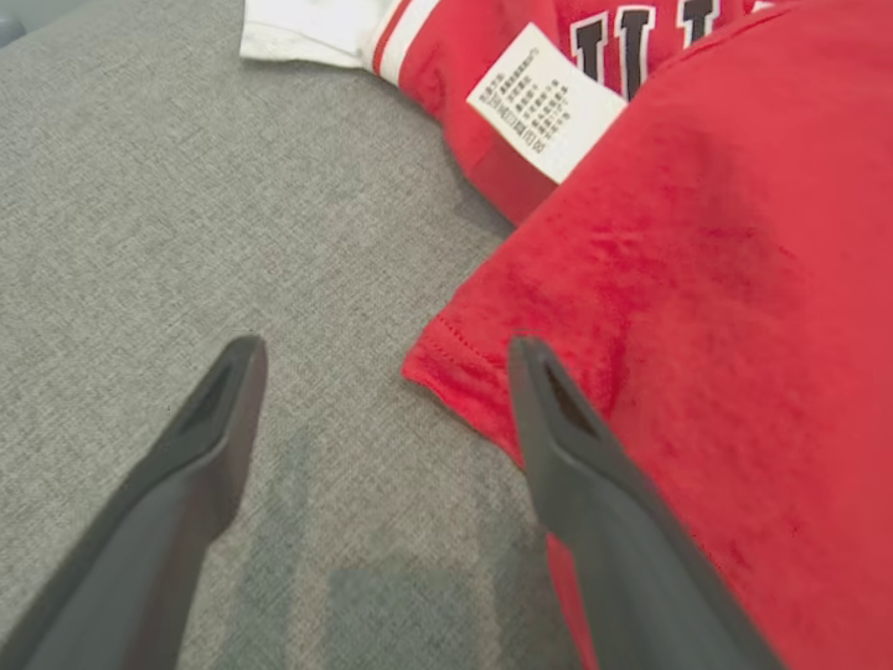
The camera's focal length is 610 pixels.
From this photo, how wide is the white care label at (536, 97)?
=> Something like 3.1 cm.
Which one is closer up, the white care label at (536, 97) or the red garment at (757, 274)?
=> Pretty sure it's the red garment.
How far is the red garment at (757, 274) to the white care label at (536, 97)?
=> Around 6.6 cm.
